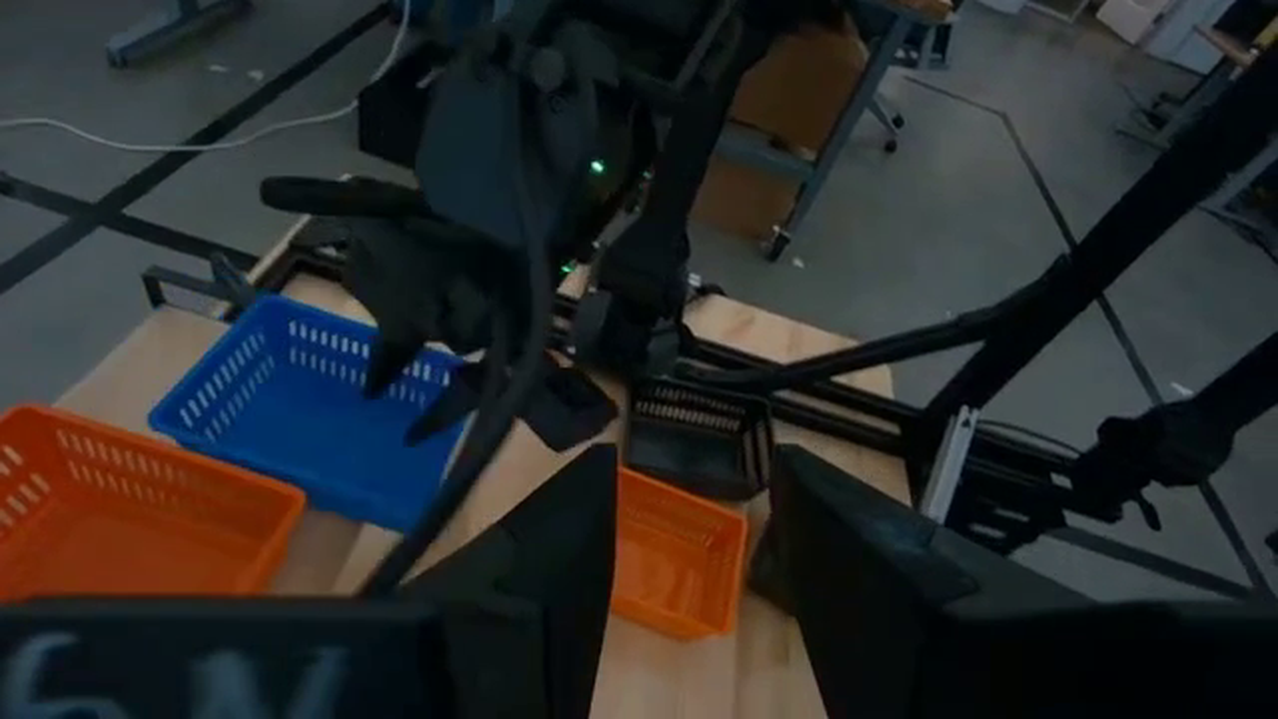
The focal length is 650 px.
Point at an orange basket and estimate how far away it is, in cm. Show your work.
Position in the image: (681, 536)
Endpoints: (674, 635), (683, 492)
Size in pixels = √((683 - 674)² + (635 - 492)²) = 143 px
True size ≈ 12.1 cm
Distance from the camera = focal length · true size / size in pixels = 650 · 12.1 / 143 = 55.0 cm
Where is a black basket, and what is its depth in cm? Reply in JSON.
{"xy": [699, 430], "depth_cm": 70.8}
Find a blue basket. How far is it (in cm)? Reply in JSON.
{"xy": [268, 408], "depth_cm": 42.1}
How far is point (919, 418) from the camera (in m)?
0.755
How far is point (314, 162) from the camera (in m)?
2.251
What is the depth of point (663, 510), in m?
0.593
